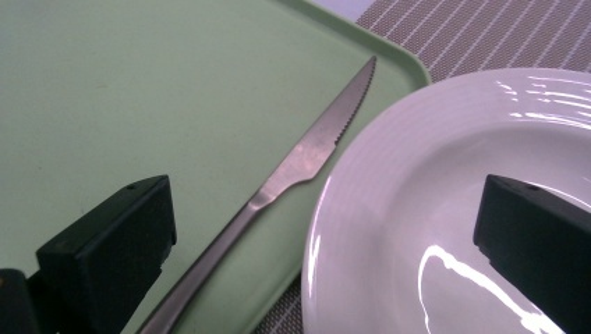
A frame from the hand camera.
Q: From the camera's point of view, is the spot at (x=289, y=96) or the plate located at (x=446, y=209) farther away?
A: The spot at (x=289, y=96)
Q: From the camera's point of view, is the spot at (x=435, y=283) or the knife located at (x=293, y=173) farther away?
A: The knife located at (x=293, y=173)
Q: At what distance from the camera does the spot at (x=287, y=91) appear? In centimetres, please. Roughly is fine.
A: 20 cm
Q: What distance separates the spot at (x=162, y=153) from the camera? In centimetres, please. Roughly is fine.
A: 19 cm
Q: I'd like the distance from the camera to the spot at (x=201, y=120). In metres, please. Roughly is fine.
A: 0.20 m
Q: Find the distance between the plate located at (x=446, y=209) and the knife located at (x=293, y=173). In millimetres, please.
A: 84 mm
